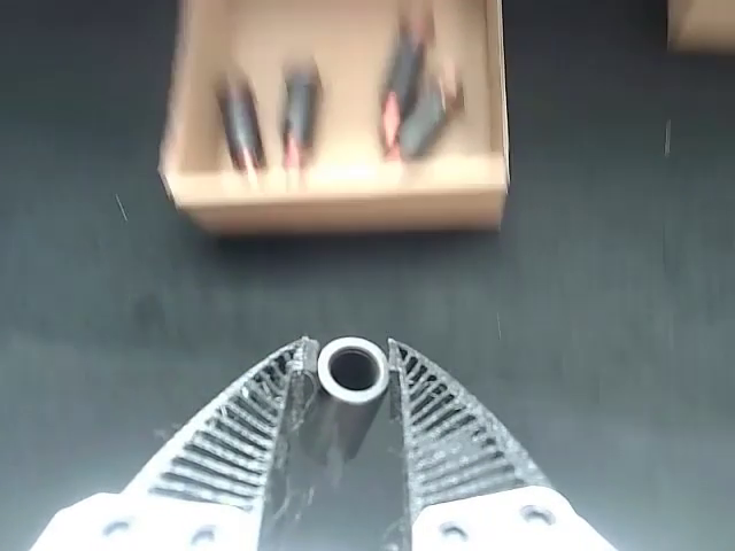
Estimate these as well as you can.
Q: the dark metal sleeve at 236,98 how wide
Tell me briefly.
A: Best guess: 1.8 centimeters.
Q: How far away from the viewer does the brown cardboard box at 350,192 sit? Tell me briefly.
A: Maybe 23.3 centimeters.
